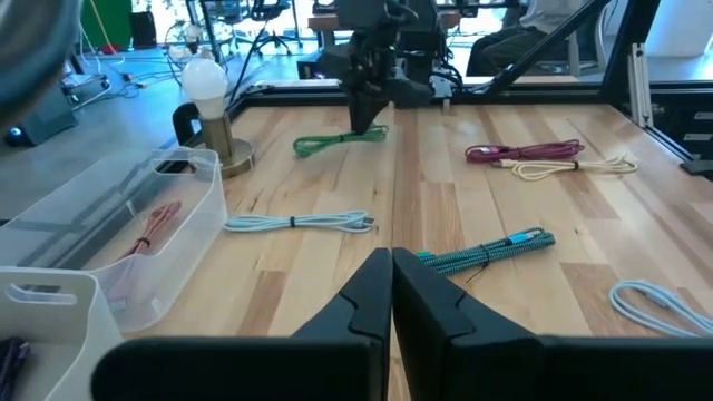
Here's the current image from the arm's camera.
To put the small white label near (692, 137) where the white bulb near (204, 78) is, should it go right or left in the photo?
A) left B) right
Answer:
A) left
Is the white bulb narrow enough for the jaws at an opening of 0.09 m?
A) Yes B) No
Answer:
A) Yes
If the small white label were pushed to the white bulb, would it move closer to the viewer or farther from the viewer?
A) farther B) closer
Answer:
B) closer
